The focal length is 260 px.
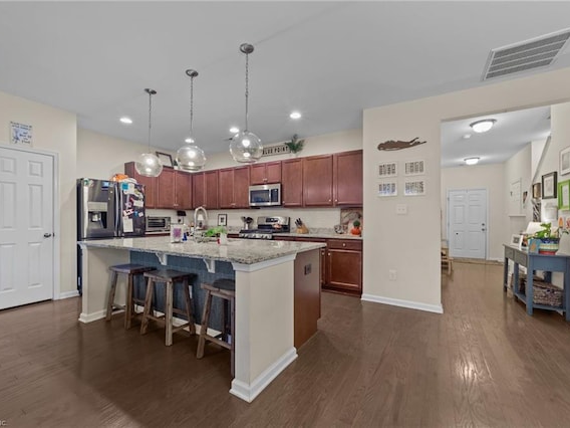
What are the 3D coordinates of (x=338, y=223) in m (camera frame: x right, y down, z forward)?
(0.98, 0.17, 4.73)

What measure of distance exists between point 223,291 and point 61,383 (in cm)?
126

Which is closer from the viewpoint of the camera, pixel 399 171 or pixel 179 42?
pixel 179 42

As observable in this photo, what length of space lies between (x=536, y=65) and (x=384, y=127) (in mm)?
1566

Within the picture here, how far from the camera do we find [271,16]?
6.55 ft

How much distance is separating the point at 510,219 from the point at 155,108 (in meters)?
7.88

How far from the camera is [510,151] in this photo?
18.5 ft

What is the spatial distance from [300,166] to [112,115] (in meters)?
3.03

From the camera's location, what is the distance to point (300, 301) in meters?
2.41

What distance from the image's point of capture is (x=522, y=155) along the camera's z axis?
5588 mm

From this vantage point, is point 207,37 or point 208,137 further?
point 208,137

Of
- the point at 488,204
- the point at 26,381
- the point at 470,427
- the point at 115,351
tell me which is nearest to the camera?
the point at 470,427

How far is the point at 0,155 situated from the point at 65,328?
92.5 inches

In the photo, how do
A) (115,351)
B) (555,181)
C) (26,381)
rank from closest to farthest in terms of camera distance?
(26,381), (115,351), (555,181)

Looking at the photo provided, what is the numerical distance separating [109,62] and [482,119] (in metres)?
4.72

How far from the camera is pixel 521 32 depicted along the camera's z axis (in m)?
2.09

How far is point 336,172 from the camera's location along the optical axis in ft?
14.6

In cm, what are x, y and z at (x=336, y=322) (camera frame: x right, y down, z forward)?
(59, 122, 294)

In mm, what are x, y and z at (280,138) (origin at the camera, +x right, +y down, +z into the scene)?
(-77, -1465, 5092)

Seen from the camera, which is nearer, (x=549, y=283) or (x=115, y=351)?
(x=115, y=351)

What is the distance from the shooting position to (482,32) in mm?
2111

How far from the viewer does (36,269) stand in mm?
3669

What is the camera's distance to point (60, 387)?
1.87 meters
